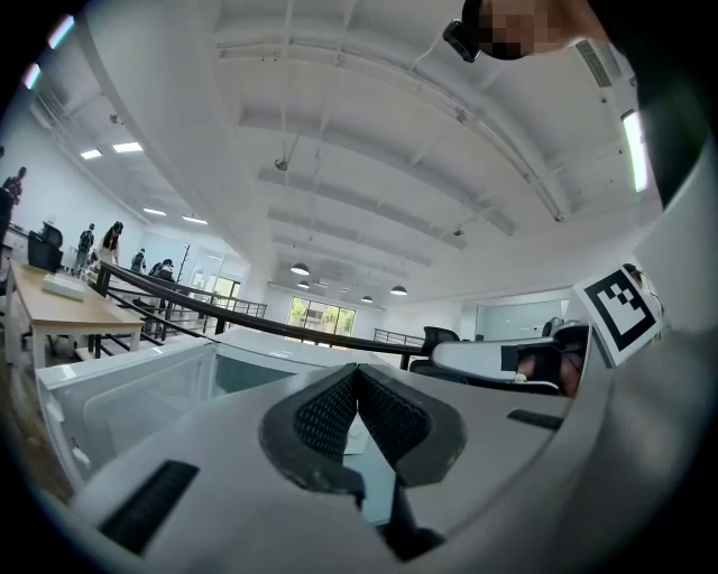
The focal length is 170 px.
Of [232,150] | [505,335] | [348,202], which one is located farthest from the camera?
[505,335]

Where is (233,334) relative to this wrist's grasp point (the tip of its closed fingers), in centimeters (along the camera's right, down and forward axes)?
(-38.1, 9.4, 31.6)

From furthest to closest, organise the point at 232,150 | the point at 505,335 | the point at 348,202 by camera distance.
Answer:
the point at 505,335 → the point at 348,202 → the point at 232,150

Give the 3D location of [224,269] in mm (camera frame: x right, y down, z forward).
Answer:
(-4033, -468, 4290)

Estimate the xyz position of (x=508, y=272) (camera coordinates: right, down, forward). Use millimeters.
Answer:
(3804, -313, 3507)

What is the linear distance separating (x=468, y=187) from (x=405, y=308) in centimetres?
410.7

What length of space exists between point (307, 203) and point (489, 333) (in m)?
6.48

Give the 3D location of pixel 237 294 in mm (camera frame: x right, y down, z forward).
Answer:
(-3599, 268, 4358)

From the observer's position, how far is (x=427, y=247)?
4.61 metres

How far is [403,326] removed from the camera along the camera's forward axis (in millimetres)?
5424

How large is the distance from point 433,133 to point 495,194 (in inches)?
64.58

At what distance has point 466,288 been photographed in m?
4.30

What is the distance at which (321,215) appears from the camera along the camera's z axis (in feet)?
13.56

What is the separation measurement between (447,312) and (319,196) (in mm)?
4846

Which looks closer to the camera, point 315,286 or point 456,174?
point 456,174

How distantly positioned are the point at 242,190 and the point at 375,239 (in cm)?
352.2

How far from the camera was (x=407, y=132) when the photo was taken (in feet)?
6.20

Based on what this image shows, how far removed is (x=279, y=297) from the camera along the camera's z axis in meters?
5.51

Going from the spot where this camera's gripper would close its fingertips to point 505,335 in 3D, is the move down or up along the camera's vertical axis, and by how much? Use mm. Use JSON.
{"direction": "down", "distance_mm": 1485}

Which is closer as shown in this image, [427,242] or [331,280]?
[427,242]

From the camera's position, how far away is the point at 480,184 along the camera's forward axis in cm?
235.2

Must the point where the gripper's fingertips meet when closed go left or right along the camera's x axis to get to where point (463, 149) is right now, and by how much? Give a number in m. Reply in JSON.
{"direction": "right", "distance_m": 1.533}

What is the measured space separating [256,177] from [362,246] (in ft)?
10.80

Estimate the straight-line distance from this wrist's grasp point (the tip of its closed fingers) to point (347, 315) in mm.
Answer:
5821

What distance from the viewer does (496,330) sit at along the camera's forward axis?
440.0 cm

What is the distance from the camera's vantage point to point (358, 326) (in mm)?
5763

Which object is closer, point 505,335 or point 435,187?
point 435,187
